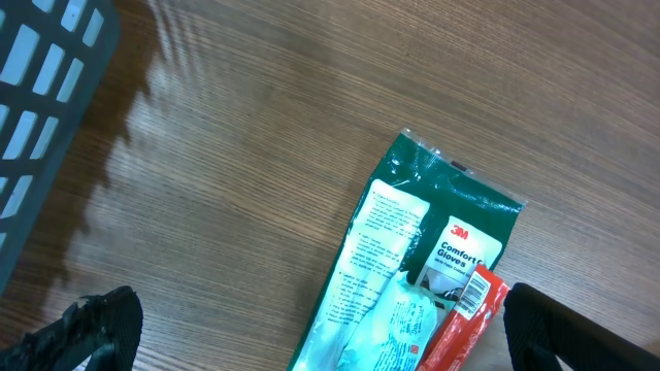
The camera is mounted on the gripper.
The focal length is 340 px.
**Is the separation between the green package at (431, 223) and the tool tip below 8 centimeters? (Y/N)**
N

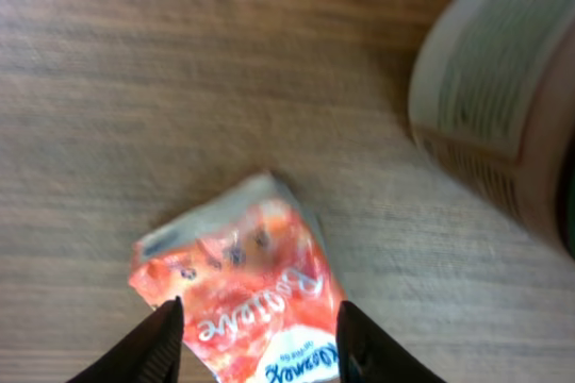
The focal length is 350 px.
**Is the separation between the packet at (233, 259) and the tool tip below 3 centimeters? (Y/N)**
Y

